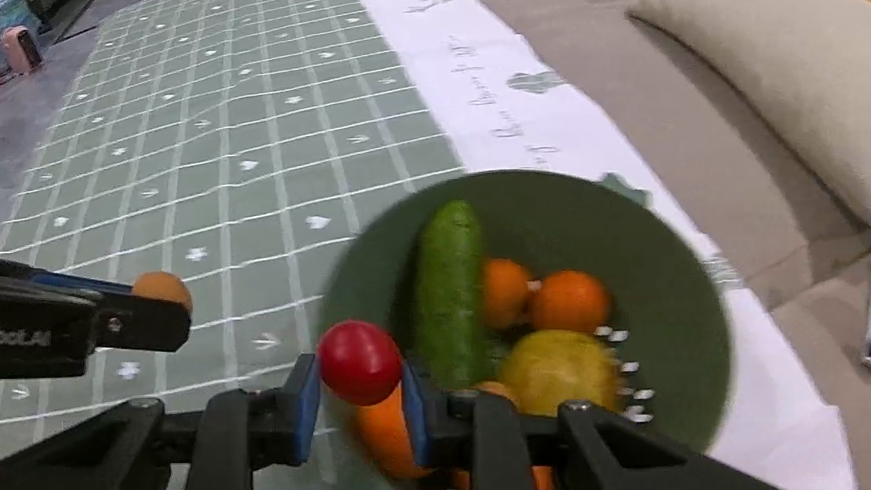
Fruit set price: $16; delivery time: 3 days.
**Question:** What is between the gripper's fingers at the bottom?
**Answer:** It is a glossy, round red object that looks like a small fruit.

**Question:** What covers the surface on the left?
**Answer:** It is covered by a grey-green cloth with a white grid and small white shapes.

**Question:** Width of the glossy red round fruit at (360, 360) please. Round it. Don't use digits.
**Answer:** two centimetres

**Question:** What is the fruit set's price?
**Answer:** The fruit set's price is $16.

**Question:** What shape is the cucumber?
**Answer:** Long with rounded ends

